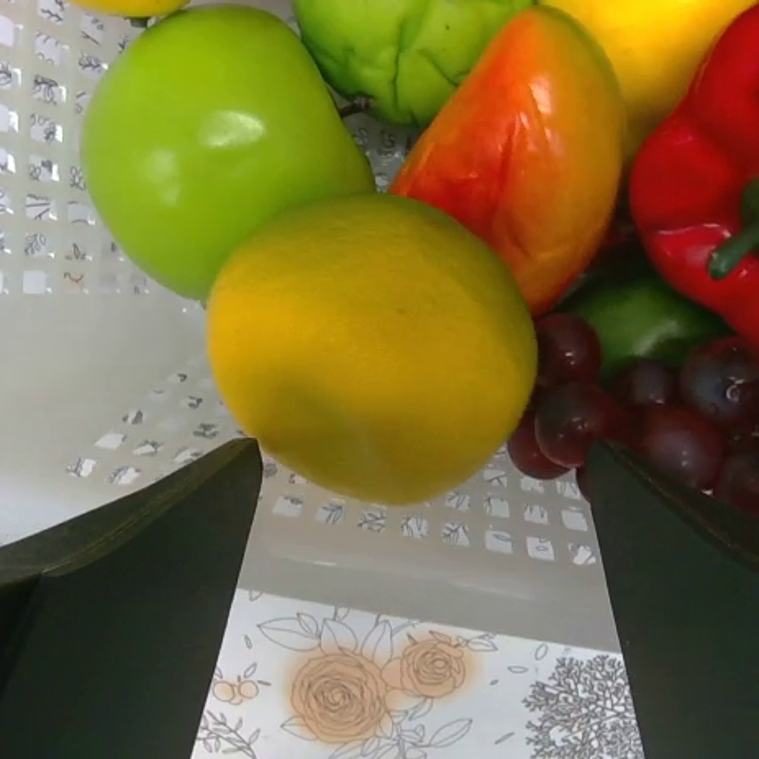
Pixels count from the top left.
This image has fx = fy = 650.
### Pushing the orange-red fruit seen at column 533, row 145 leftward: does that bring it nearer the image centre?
Yes.

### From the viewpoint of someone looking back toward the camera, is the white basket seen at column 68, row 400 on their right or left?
Right.

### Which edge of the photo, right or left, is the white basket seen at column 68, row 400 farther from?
Right.

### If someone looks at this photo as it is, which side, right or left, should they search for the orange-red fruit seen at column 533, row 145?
Right.

